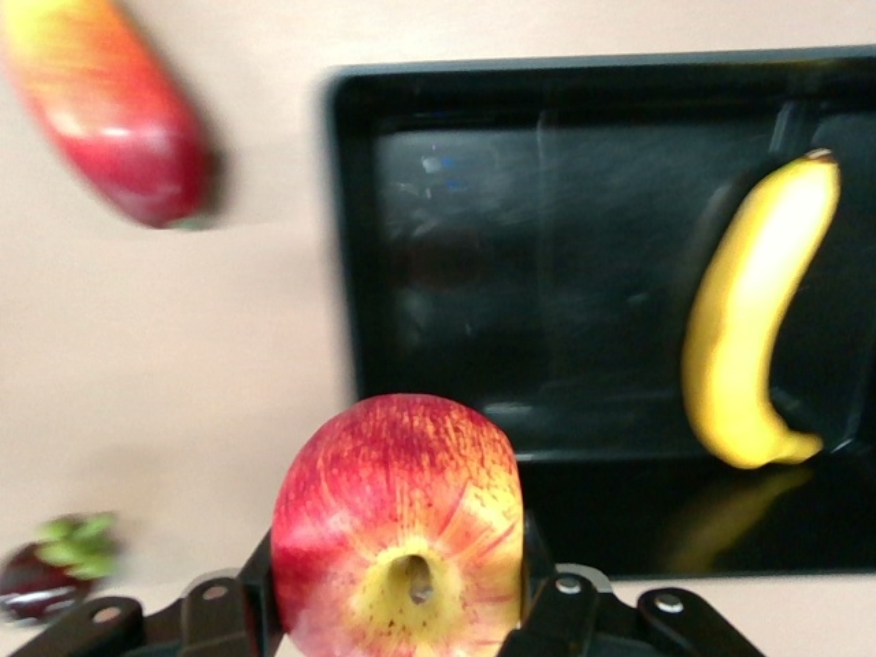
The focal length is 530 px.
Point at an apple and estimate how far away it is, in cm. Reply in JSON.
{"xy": [397, 530], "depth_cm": 12.4}
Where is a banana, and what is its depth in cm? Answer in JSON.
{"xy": [774, 236], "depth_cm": 27.1}
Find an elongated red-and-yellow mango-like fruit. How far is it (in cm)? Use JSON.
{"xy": [92, 82], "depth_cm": 23.4}
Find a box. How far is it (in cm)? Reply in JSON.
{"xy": [537, 211], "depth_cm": 30.2}
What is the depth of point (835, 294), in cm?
31.8
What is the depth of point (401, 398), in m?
0.159
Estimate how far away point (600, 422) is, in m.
0.349
